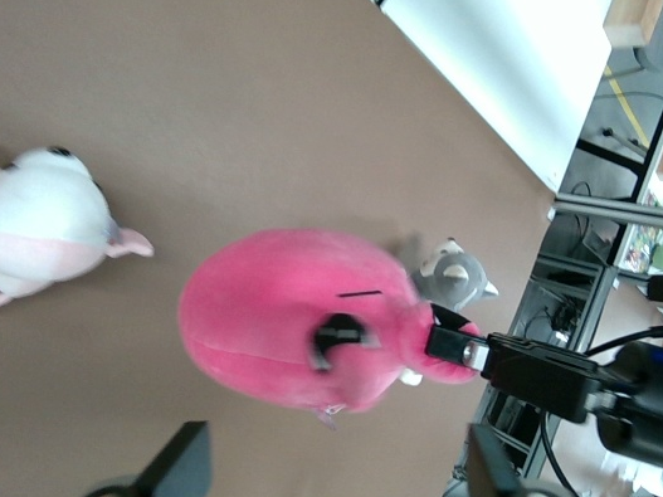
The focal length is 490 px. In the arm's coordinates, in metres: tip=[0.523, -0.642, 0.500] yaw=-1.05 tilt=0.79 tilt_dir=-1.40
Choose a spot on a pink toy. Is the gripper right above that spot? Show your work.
Pink toy: pixel (302, 317)
Going straight down, the gripper lands at: (75, 258)
Gap right in the picture ~ 0.103 m
Gap up in the picture ~ -0.034 m
Picture right, in the arm's axes = (cos(yaw), sin(yaw)) = (cos(-1.05), sin(-1.05)) = (0.498, -0.867)
Picture up, in the arm's axes = (-sin(yaw), cos(yaw)) = (0.867, 0.498)
Move = gap right * picture right + gap up * picture up = 0.103 * (0.498, -0.867) + (-0.034) * (0.867, 0.498) = (0.022, -0.106) m
New position = tip + move = (0.523, -0.642) + (0.022, -0.106) = (0.545, -0.748) m
Length of the move = sqrt(0.022**2 + (-0.106)**2) = 0.108 m
Lined up (within 0.02 m)? 0.108 >= 0.02, so no
